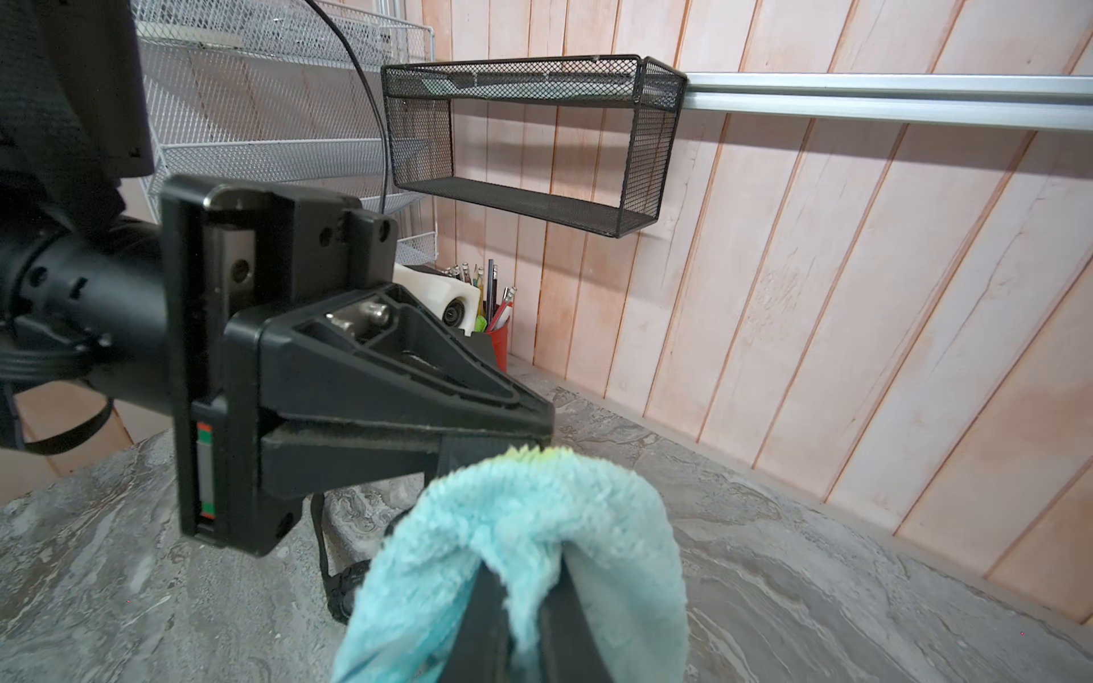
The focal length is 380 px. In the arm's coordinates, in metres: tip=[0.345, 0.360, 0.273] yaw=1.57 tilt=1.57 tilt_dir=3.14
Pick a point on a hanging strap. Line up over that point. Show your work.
Hanging strap: pixel (322, 550)
Where the gripper would land: below the picture
Gap right in the picture: about -0.190 m
Gap up in the picture: about 0.175 m
Picture right, in the arm's axes = (cos(yaw), sin(yaw)) = (cos(1.57), sin(1.57)) = (0.001, 1.000)
Picture up, in the arm's axes = (-sin(yaw), cos(yaw)) = (-1.000, 0.001)
Move = gap right * picture right + gap up * picture up = -0.190 * (0.001, 1.000) + 0.175 * (-1.000, 0.001) = (-0.175, -0.190) m
Goal = tip + move = (0.345, 0.360) + (-0.175, -0.190) = (0.170, 0.170) m
Length of the move = sqrt((-0.175)^2 + (-0.190)^2) = 0.258 m
Already lined up (within 0.02 m)? 0.258 >= 0.02, so no
